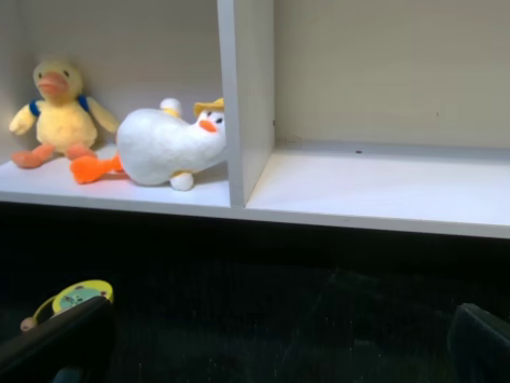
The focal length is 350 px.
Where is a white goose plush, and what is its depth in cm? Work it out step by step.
Location: (168, 149)
Endpoints: (147, 109), (149, 185)
Size in pixels = sqrt((149 - 147)^2 + (185 - 109)^2) = 76 px
Real size ≈ 7.4 cm
Distance = focal length * real size / size in pixels = 350 * 7.4 / 76 = 34.1 cm
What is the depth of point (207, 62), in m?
0.44
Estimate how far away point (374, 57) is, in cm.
43.2
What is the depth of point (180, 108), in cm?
38.1
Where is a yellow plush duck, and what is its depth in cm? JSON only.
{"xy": [63, 112], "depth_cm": 41.7}
